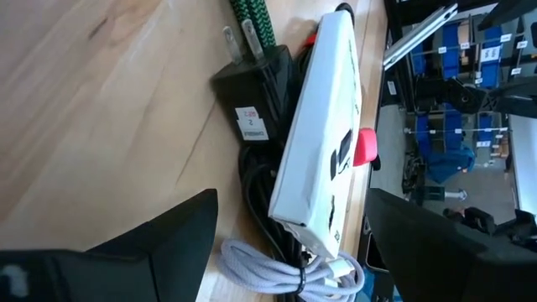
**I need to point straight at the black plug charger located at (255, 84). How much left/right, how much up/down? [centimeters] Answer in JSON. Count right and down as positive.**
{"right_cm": -1.7, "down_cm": -4.3}

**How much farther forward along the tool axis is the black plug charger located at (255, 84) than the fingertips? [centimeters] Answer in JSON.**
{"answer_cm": 2.3}

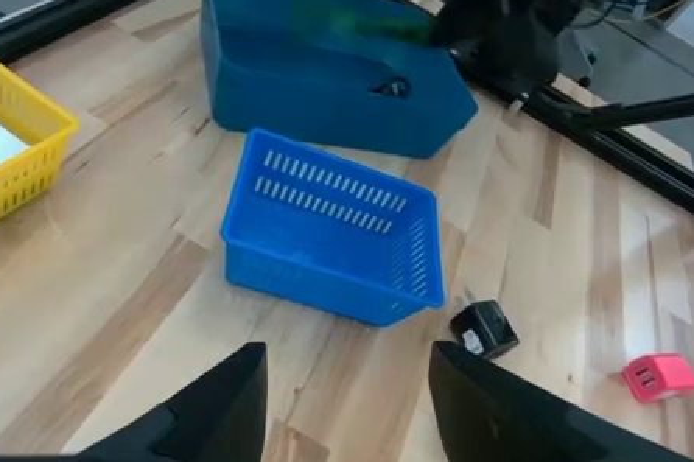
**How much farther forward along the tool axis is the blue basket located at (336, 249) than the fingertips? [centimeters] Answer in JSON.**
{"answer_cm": 29.3}

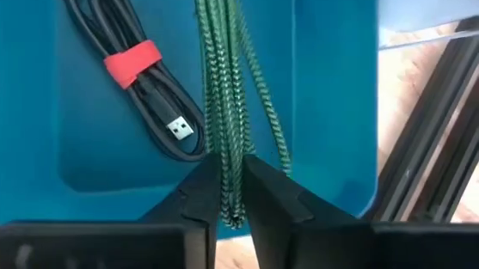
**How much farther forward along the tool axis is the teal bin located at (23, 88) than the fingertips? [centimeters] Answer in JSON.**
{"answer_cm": 2.6}

